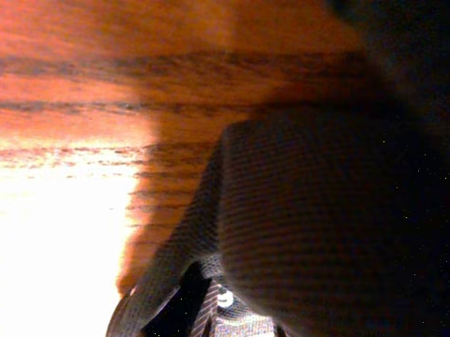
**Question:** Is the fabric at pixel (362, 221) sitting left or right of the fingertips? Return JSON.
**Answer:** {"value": "right"}

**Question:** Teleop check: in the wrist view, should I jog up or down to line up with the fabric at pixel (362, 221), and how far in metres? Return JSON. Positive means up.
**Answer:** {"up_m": 0.041}

